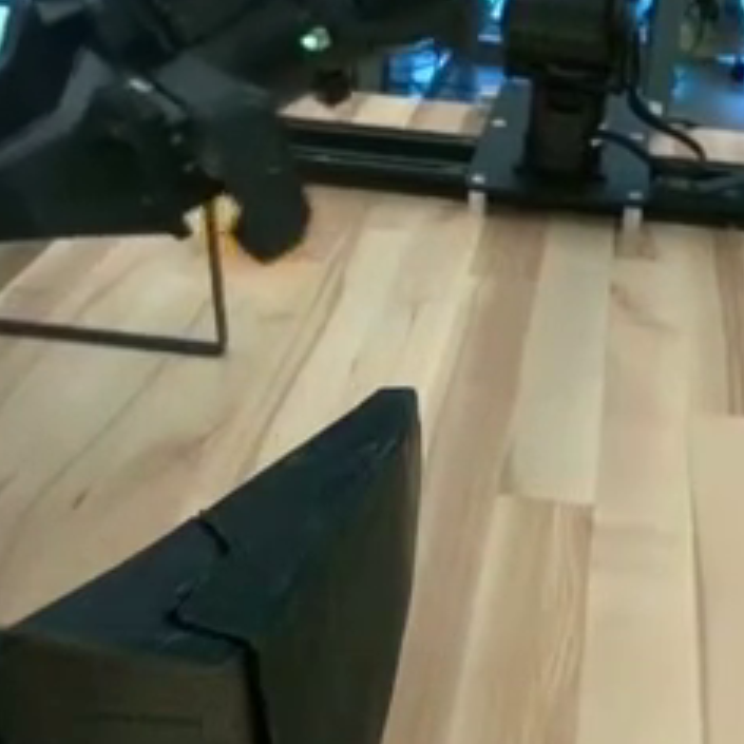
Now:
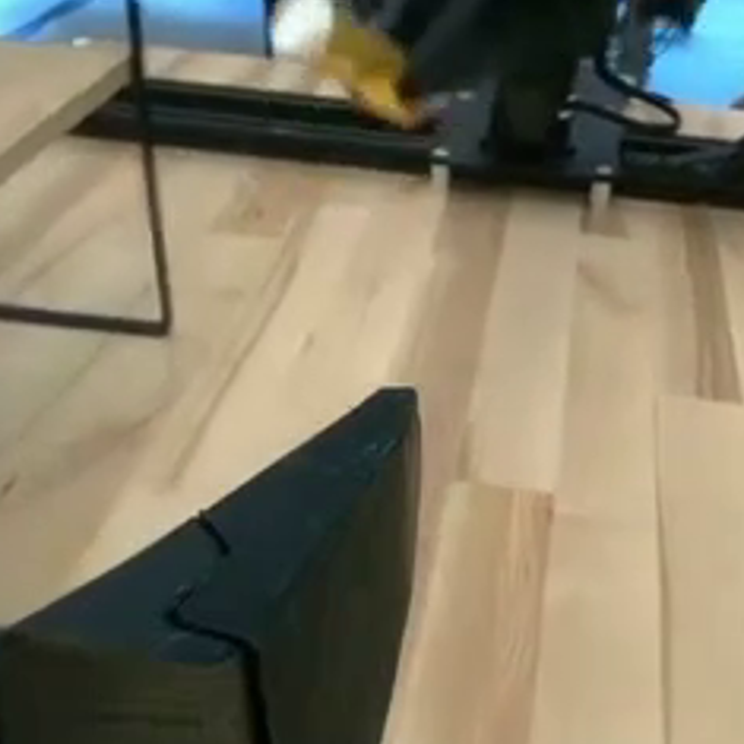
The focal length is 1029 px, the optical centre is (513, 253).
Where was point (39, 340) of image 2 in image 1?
[102, 360]
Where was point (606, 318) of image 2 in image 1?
[639, 338]
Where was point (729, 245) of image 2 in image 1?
out of view
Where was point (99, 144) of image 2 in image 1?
hidden
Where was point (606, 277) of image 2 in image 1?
[638, 298]
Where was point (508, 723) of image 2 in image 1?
[555, 721]
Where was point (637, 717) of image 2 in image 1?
[678, 716]
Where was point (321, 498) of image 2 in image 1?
on the gripper
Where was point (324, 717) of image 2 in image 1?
on the gripper
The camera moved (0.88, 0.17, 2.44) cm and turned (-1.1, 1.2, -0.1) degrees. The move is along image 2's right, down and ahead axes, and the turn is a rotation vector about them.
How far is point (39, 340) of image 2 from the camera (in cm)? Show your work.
In image 1: (102, 360)
Lens distortion: small
Corrected for the turn = (102, 360) rotated by (1.1, -1.2, 0.1) degrees = (77, 340)
Parallax in x = 77 − 39 = 38 px
Pixels from centre = 77 − 513 = -436 px
Depth = (focal length × move right − pixels from centre × move ahead) / parallax = (1029 × 0.88 − (-436) × 2.44) / 38 = (905.52 − (-1063.84)) / 38 = 1969.36 / 38 = 51.8 cm
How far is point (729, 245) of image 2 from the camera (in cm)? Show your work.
In image 1: out of view, so can't triangulate
Depth ≈ 65.7 cm
